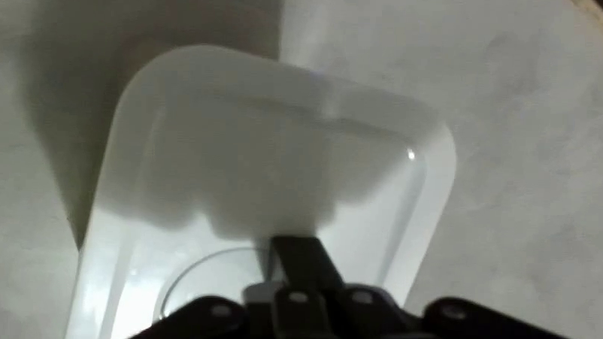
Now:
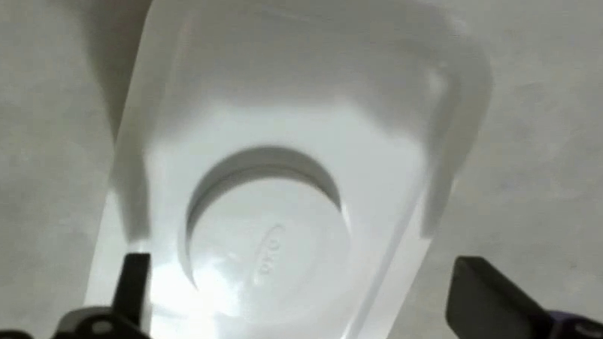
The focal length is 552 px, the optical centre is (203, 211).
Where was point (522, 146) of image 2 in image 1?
hidden
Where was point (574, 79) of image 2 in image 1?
[465, 101]
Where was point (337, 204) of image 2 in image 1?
moved
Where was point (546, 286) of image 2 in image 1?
[470, 294]
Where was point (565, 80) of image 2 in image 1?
[456, 103]
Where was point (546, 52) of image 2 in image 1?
[435, 79]
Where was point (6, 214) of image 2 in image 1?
out of view
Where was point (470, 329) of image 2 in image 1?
on the gripper
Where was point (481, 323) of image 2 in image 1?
on the gripper
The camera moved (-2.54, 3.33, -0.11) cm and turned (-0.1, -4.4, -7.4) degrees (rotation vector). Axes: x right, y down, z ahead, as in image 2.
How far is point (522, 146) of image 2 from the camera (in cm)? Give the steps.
Same point in image 1: hidden, so can't triangulate
Depth by eye ≈ 34.1 cm
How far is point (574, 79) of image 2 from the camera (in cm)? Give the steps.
Same point in image 1: (465, 101)
Lens distortion: small
Corrected for the turn = (465, 101) rotated by (0.1, 4.4, 7.4) degrees = (532, 134)
Parallax in y = 134 − 79 = 55 px
Pixels from centre = 134 − 211 = -77 px
Depth = (focal length × move down − pixels from centre × move ahead) / parallax = (552 × 3.33 − (-77) × (-0.11)) / 55 = (1838.16 − 8.47) / 55 = 1829.69 / 55 = 33.3 cm
